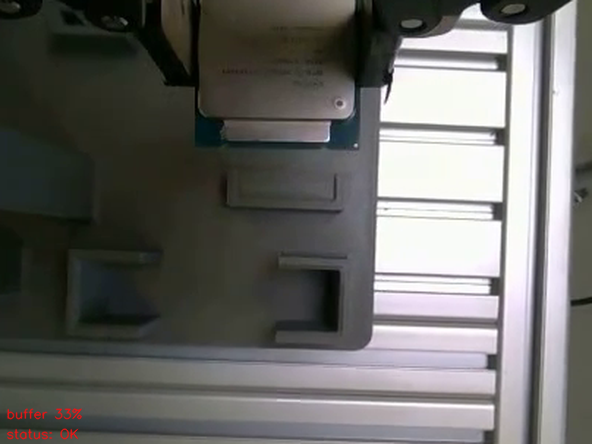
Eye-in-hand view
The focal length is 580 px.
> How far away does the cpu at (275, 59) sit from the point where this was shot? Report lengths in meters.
roughly 0.158 m
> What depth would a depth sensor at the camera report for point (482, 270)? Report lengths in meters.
roughly 0.300 m
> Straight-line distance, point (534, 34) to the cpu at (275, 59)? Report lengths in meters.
roughly 0.205 m
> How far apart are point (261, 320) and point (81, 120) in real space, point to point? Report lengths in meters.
roughly 0.138 m
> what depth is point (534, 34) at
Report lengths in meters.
roughly 0.305 m
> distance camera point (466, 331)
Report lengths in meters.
roughly 0.299 m
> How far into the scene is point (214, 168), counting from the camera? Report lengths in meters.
roughly 0.299 m
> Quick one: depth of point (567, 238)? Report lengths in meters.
roughly 0.298 m
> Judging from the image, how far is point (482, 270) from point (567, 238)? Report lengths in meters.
roughly 0.048 m
